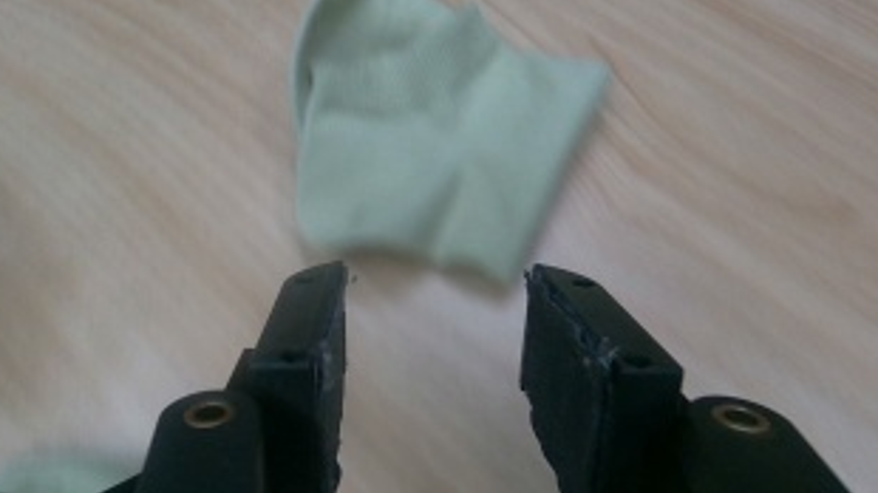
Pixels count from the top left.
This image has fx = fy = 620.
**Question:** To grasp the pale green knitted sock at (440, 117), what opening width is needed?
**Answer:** 3.5 in

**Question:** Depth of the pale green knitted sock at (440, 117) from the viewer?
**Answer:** 8.2 in

